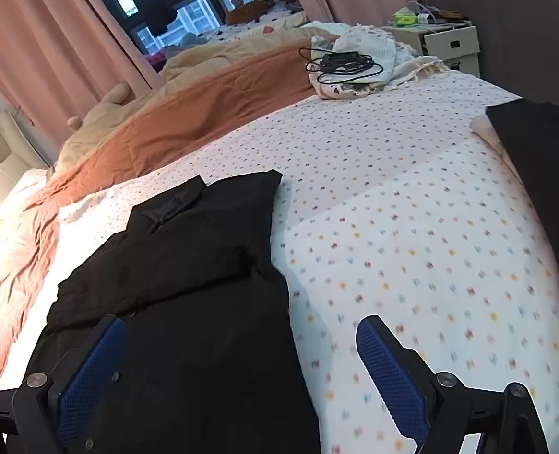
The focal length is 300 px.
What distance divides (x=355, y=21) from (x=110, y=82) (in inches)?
57.34

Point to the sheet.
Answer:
(413,247)

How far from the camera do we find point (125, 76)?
135.1cm

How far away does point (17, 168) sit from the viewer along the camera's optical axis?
1.246 m

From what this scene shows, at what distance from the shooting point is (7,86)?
1.089m

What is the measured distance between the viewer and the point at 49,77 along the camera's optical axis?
1.187 meters

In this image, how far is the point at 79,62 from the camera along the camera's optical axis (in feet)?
4.049

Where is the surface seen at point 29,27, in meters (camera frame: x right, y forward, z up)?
(-1.330, 0.945, 1.165)

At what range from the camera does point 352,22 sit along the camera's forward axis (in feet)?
4.679

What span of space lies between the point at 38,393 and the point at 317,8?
6.025ft

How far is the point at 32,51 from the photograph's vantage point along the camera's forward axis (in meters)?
1.040

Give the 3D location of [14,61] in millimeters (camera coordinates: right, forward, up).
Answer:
(-1493, 1024, 1015)

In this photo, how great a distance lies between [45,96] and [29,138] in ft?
1.014

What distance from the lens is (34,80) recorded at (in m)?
1.153
